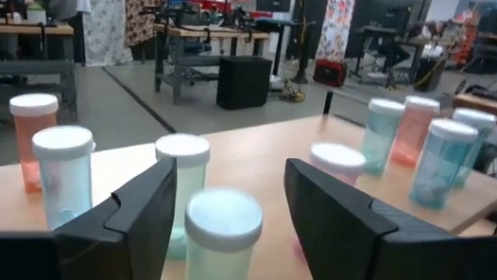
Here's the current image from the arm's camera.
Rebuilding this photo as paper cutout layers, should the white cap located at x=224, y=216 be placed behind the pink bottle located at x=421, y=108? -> no
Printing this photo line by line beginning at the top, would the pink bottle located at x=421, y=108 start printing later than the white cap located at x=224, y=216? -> no
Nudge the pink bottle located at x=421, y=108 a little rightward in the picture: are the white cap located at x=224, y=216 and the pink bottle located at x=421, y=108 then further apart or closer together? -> further apart
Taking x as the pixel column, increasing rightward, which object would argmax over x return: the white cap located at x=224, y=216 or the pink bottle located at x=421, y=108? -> the pink bottle
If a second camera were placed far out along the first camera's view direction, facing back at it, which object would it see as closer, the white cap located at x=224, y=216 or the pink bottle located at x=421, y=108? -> the pink bottle
